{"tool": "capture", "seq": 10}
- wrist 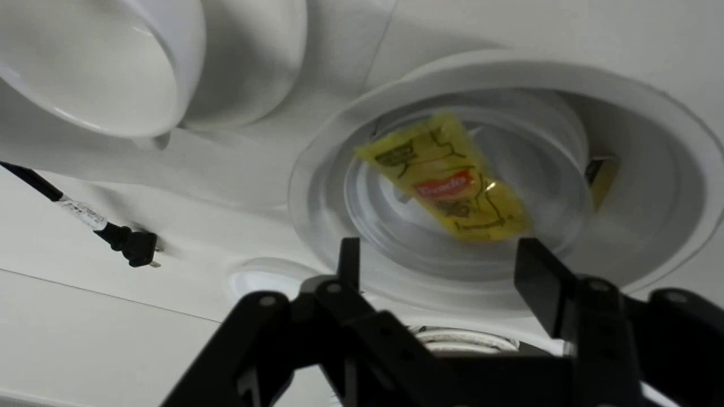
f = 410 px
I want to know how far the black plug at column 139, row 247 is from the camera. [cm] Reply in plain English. The distance between the lens and the black plug at column 139, row 247 is 30.2 cm.
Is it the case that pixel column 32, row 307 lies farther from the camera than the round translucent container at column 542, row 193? yes
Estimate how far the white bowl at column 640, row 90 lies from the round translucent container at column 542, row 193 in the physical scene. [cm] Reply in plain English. The round translucent container at column 542, row 193 and the white bowl at column 640, row 90 sit about 6.7 cm from each other.
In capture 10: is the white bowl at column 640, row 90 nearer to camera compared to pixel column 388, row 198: yes
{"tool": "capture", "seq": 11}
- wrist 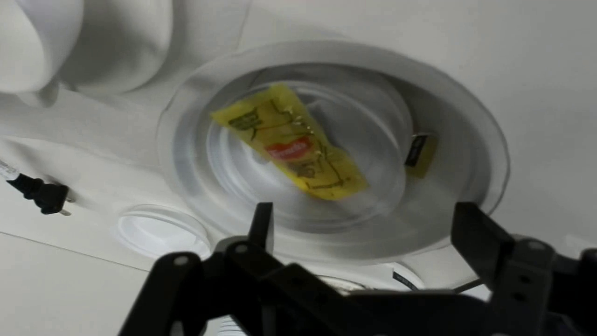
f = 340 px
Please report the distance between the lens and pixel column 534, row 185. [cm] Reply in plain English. The image puts pixel column 534, row 185 at a depth of 20.9 cm.
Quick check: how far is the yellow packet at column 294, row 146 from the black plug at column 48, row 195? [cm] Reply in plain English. Measured point to point, the yellow packet at column 294, row 146 and the black plug at column 48, row 195 are 24.5 cm apart.
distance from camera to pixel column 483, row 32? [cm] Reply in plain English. From the viewpoint of this photo, pixel column 483, row 32 is 14.3 cm away.
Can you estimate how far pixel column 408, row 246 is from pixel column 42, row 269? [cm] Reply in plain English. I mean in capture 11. The Euclidean distance from pixel column 42, row 269 to pixel column 408, row 246 measures 48.6 cm.
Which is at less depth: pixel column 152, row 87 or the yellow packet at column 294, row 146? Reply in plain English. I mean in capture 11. Comparing how far pixel column 152, row 87 and the yellow packet at column 294, row 146 are from the camera, the nearer is the yellow packet at column 294, row 146.
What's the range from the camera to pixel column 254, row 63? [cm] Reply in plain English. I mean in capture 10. The depth of pixel column 254, row 63 is 16.1 cm.
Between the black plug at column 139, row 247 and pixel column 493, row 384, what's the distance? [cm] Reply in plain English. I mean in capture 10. In the real scene, the black plug at column 139, row 247 and pixel column 493, row 384 are separated by 28.7 cm, point to point.
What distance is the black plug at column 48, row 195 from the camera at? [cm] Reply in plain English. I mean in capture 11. The black plug at column 48, row 195 is at a depth of 28.6 cm.
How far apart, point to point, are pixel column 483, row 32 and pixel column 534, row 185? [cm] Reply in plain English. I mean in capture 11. The actual distance between pixel column 483, row 32 and pixel column 534, row 185 is close to 11.5 cm.
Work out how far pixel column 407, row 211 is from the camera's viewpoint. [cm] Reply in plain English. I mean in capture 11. Along the camera's viewing axis, pixel column 407, row 211 is 18.5 cm out.
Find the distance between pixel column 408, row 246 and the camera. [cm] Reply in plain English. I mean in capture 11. The distance between the lens and pixel column 408, row 246 is 18.7 cm.
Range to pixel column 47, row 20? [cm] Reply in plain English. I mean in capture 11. From where the picture was taken, pixel column 47, row 20 is about 11.3 cm away.
